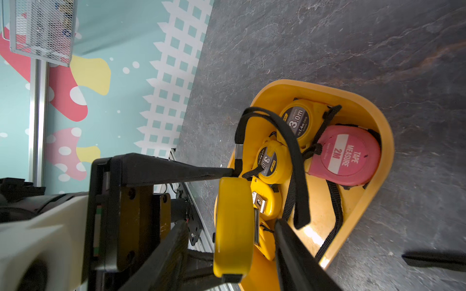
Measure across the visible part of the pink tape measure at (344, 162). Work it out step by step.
Physical span ≈ 5.7 cm
Endpoints: (338, 183), (356, 127)
Span in pixels = √((356 - 338)² + (183 - 127)²) = 59 px
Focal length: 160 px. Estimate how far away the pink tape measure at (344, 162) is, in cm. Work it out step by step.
Distance = focal length · physical span / span in pixels = 160 · 5.7 / 59 = 15.5 cm
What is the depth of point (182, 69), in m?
0.642
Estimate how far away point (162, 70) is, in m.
0.610
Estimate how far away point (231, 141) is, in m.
0.380
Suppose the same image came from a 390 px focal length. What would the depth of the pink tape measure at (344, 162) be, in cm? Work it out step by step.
Distance = focal length · physical span / span in pixels = 390 · 5.7 / 59 = 37.7 cm
